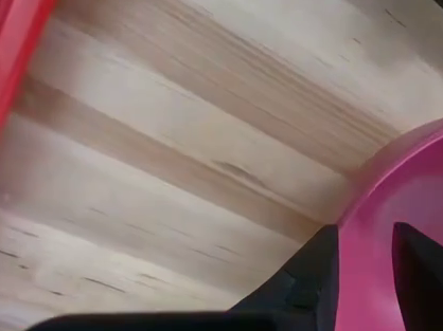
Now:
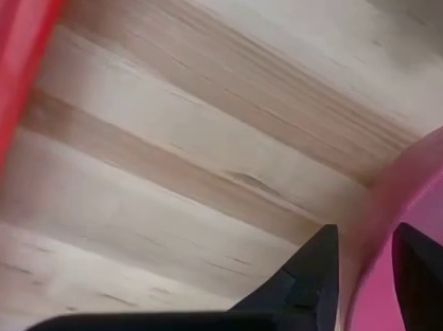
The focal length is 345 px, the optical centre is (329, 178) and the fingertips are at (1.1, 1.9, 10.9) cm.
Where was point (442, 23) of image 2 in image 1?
[420, 24]
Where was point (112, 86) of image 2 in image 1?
[101, 75]
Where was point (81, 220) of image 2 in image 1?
[69, 206]
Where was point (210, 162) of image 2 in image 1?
[199, 152]
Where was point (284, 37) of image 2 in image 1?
[273, 36]
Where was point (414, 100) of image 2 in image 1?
[395, 98]
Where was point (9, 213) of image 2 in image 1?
out of view
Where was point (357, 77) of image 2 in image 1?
[341, 75]
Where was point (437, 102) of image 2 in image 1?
[416, 99]
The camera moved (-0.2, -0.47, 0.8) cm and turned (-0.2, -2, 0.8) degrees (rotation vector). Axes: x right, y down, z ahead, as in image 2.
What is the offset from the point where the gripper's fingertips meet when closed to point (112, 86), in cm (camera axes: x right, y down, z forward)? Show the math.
Match in image 1: (101, 75)
Lens distortion: small
Without the rotation = (101, 75) rotated by (0.2, 2, -0.8) degrees = (116, 79)
Shift in y = 79 - 86 = -7 px, too small to triangulate
Depth ≈ 14.0 cm
Right of the camera = (x - centre x) × depth / focal length = (112 - 329) × 14.0 / 345 = -8.8 cm
Down from the camera = (y - centre y) × depth / focal length = (86 - 178) × 14.0 / 345 = -3.7 cm
Offset = (right, down, depth) - fingertips = (-8.8, -3.7, 14.0) - (1.1, 1.9, 10.9) = (-9.9, -5.6, 3.1) cm
Is that point where the fingertips would close? no
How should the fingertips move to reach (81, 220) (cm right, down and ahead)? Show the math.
Match in image 1: (69, 206)
Lens distortion: small
Without the rotation = (69, 206) rotated by (0.2, 2, -0.8) degrees = (88, 208)
Shift in y = 208 - 220 = -12 px
Pixels from centre = 208 - 178 = 30 px
Depth = (focal length × move down - pixels from centre × move ahead) / shift = (345 × (-0.47) - 30 × 0.8) / (-12) = (-162.15 - 24) / (-12) = -186.15 / (-12) = 15.5 cm
Right of the camera ≈ -11.3 cm
Down from the camera ≈ 1.9 cm
Offset = (right, down, depth) - fingertips = (-11.3, 1.9, 15.5) - (1.1, 1.9, 10.9) = (-12.4, 0.0, 4.6) cm
Is that point where the fingertips would close? no
